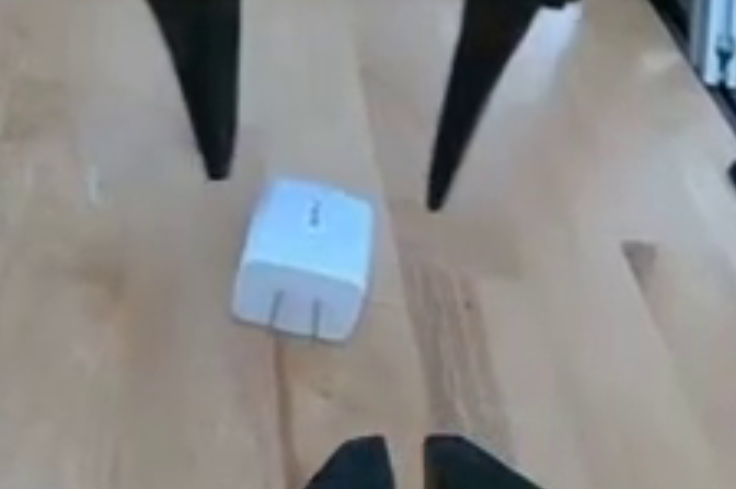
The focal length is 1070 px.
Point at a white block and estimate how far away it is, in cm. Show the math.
Position in the image: (303, 274)
Opposite edges: (290, 332), (325, 189)
Apparent size = sqrt((325 - 290)^2 + (332 - 189)^2) = 147 px
Physical size: about 4.8 cm
Distance from the camera = focal length * physical size / apparent size = 1070 * 4.8 / 147 = 34.9 cm
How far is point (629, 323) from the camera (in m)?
0.378
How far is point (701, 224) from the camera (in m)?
0.436
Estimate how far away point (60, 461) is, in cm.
28.3
